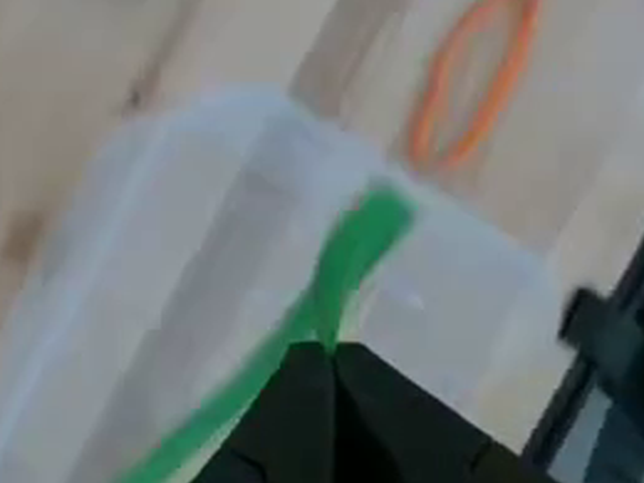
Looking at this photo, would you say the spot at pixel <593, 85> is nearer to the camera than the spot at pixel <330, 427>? No.
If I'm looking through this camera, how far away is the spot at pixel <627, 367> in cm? Around 37.9 cm.
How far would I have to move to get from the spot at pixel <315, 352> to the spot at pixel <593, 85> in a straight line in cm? Around 26.9 cm.
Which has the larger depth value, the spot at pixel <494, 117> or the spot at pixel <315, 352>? The spot at pixel <494, 117>.
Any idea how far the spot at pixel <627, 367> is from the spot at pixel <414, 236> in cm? Around 13.6 cm.
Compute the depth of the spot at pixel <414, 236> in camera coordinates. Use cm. Around 31.3 cm.
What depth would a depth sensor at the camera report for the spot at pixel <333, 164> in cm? Around 28.9 cm.
